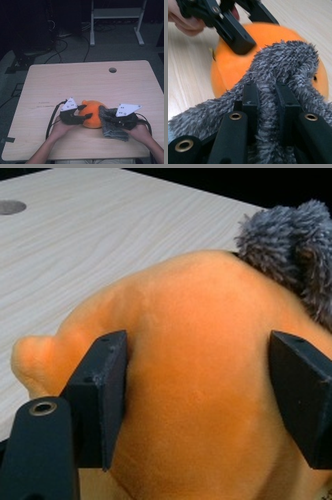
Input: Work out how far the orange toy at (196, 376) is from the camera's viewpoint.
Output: 85 mm
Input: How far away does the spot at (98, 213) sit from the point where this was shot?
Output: 389 mm
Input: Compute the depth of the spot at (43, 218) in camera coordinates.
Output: 364 mm
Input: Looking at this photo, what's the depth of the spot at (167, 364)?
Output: 87 mm
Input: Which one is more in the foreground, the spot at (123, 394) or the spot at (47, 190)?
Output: the spot at (123, 394)
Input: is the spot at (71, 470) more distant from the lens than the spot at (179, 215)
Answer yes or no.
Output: no
